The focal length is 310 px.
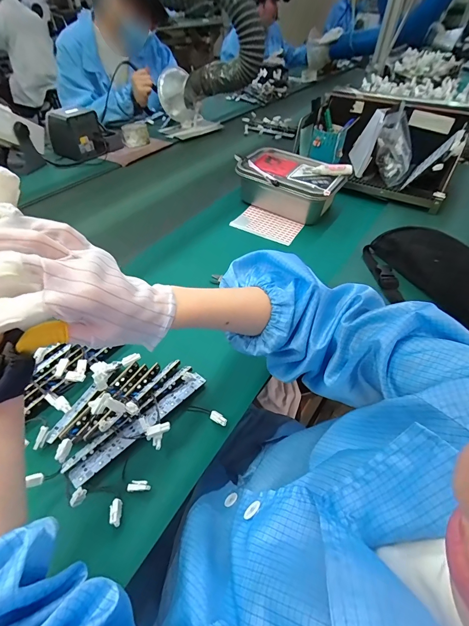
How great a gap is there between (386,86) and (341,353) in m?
1.034

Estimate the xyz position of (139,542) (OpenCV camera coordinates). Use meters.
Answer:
(-0.102, 0.247, 0.338)

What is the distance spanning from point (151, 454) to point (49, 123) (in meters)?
1.020

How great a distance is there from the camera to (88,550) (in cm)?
31.8

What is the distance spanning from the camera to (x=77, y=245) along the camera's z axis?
264mm

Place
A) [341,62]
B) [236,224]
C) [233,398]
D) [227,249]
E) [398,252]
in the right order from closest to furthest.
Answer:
1. [233,398]
2. [398,252]
3. [236,224]
4. [227,249]
5. [341,62]

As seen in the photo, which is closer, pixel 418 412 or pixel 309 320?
pixel 418 412

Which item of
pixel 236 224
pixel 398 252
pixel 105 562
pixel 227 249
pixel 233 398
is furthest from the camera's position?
pixel 227 249

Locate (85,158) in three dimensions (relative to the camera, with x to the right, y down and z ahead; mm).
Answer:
(-466, -480, 979)

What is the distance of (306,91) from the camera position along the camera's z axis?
170.6cm

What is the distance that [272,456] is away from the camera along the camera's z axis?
0.448m

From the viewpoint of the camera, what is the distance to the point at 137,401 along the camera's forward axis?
405 mm

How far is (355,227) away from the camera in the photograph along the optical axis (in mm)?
829

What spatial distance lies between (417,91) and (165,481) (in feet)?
4.110

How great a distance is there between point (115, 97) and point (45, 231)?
1.207 metres

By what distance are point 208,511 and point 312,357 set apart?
8.68 inches

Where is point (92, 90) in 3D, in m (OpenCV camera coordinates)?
(-0.531, -0.832, 1.175)

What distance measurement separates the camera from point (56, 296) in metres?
0.217

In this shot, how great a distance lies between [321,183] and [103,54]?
1143 millimetres

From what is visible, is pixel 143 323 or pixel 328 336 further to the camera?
pixel 328 336

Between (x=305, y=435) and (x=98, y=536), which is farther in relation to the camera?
(x=305, y=435)

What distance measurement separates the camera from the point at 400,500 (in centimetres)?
20.2

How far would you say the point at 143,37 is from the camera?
117.5 centimetres
